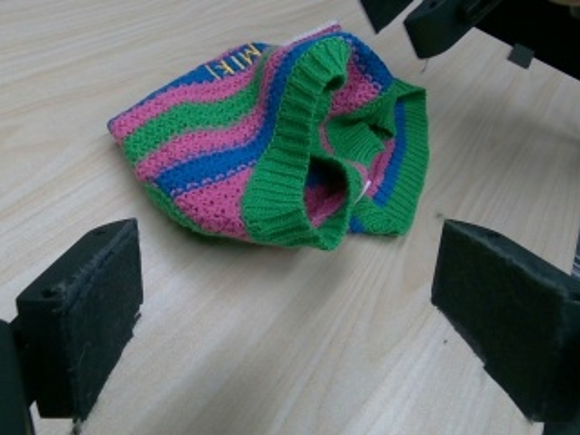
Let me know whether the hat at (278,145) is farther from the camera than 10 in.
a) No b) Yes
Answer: a
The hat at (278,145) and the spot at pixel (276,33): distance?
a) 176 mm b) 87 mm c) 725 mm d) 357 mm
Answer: a
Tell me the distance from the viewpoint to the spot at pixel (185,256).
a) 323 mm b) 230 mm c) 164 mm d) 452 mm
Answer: c
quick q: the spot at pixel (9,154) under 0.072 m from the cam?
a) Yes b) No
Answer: b
